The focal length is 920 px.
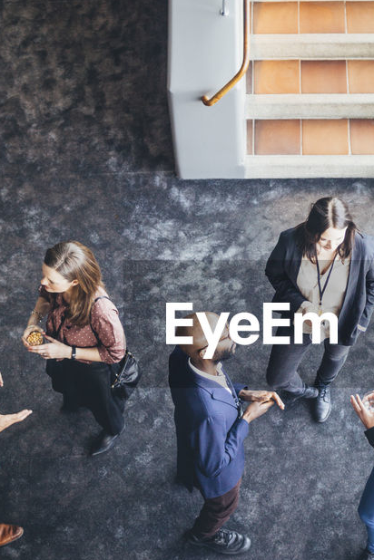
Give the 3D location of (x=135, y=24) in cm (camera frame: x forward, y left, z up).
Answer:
(691, 37, 187)

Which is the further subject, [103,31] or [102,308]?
[103,31]

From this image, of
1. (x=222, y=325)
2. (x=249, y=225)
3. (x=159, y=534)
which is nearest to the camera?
(x=222, y=325)

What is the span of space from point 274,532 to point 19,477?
147cm

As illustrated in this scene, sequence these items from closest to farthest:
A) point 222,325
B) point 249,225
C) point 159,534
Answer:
1. point 222,325
2. point 159,534
3. point 249,225

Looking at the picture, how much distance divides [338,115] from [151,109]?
1.30 meters

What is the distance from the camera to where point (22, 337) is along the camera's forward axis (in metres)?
5.73

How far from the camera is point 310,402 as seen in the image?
5.33 metres

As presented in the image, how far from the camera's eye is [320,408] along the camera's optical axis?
5245 millimetres

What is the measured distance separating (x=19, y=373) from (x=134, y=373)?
0.96 m

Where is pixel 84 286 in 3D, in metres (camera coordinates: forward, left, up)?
(4.25, 0.46, -0.03)

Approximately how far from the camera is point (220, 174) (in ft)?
20.2

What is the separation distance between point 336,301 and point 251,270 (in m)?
1.30

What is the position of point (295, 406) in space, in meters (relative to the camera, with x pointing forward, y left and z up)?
(5.36, -0.63, -0.74)

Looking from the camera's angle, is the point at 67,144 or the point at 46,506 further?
the point at 67,144

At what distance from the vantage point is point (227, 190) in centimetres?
616

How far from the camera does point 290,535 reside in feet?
16.2

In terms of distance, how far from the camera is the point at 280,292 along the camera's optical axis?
186 inches

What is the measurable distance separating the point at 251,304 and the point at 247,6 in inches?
68.6

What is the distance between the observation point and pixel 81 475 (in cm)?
520

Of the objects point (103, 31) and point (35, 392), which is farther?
point (103, 31)

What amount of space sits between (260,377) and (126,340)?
84 cm

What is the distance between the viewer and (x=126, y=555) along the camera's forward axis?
4930 millimetres
